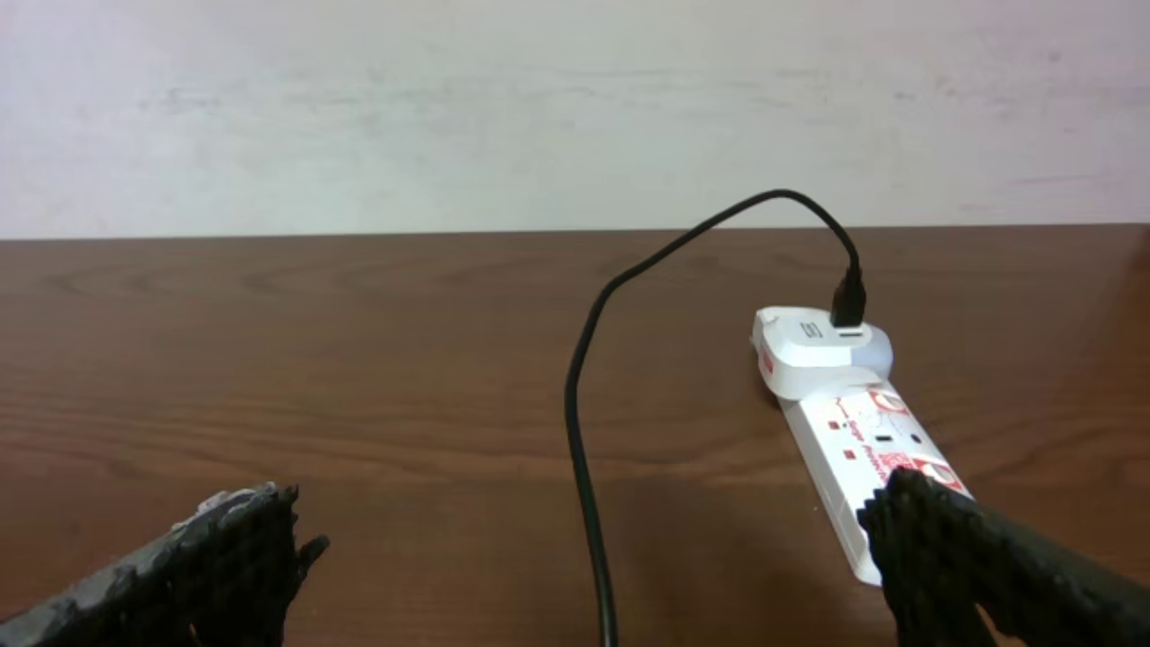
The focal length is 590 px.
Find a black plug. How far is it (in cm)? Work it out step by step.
Location: (849, 306)
Edges: (848, 270), (848, 326)
Size in pixels = 326 − 270 = 56 px
Physical size ≈ 3.2 cm
Depth = focal length × physical size / size in pixels = 590 × 3.2 / 56 = 33.7 cm
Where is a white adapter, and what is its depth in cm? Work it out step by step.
Location: (823, 362)
Edges: (803, 455), (905, 407)
Size in pixels = √((905 − 803)² + (455 − 407)²) = 113 px
Physical size ≈ 6.5 cm
Depth = focal length × physical size / size in pixels = 590 × 6.5 / 113 = 33.9 cm
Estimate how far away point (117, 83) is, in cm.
56.1
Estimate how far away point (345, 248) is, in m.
0.604
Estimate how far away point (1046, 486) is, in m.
0.306
